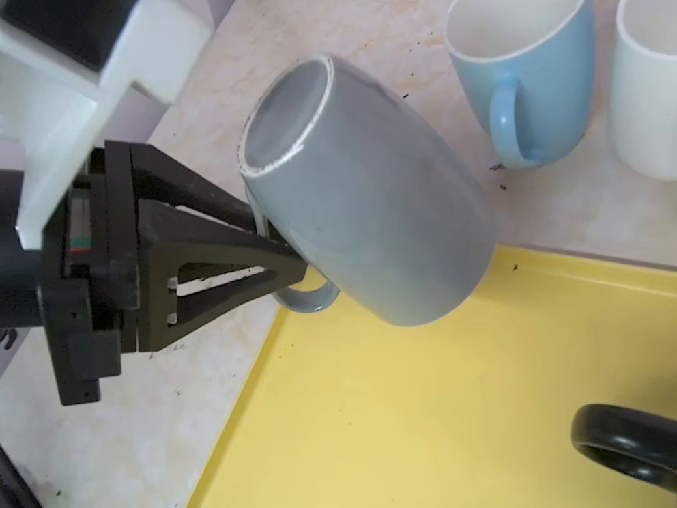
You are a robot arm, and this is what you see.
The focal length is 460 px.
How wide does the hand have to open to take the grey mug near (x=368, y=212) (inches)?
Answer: 3.5
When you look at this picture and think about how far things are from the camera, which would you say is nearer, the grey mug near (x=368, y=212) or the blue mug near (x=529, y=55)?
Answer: grey mug
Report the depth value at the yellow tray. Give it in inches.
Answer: 11.8
